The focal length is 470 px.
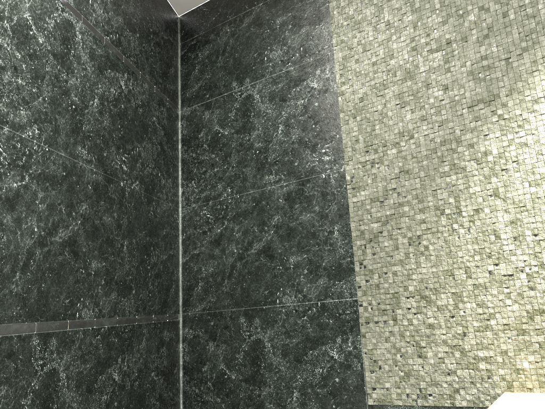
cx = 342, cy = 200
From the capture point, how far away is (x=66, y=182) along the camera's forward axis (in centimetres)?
157

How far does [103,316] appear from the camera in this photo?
5.63 feet

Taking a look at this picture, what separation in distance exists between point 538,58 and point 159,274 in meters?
1.86

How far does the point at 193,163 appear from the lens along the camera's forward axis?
8.23 ft

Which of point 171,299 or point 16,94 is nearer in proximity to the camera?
point 16,94

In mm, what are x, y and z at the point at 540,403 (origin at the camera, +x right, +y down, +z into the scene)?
(576, 590, 1353)

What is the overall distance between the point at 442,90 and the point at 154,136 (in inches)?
55.0

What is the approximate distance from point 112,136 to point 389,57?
3.91 ft

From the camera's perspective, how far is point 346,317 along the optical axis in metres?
1.90

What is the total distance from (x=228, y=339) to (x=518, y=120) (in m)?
1.59

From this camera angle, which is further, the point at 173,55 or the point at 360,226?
the point at 173,55

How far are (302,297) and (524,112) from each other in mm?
1163

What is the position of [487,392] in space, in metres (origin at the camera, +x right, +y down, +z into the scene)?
(0.49, 0.65, 1.58)

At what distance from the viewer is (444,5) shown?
1.87 metres

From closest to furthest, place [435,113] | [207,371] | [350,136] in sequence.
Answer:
[435,113] < [350,136] < [207,371]

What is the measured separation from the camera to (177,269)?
2403 mm

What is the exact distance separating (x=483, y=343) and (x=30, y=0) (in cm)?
187

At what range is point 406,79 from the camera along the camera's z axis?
1911 millimetres

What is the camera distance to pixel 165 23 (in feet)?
8.39

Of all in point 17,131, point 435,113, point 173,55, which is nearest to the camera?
point 17,131

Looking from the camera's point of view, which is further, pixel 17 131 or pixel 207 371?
pixel 207 371

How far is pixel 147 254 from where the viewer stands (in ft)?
6.87

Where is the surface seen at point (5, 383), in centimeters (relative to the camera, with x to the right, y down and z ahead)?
(-90, 49, 124)
